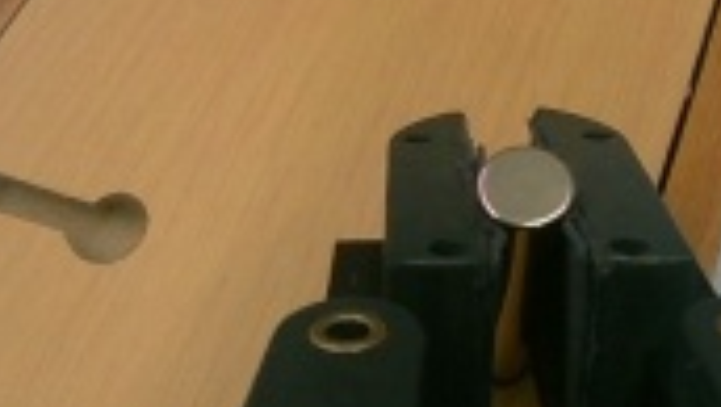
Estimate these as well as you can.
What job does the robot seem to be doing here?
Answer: It seems to be gripping a small round metallic piece, perhaps to move or place it.
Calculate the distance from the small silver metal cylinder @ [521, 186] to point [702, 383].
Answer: Just about 0.027 metres.
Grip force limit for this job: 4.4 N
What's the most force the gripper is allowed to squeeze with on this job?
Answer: The grip force limit is 4.4 N.
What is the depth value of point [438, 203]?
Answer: I'd say 0.085 metres.
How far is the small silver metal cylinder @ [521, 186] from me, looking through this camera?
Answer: That's 0.086 metres.
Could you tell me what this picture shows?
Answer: A black two-jawed gripper holds a small round silvery object above a light wood-grain surface, with a greyish rod-like shape with a rounded end off to the left.
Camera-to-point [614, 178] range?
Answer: It's 0.087 metres away.
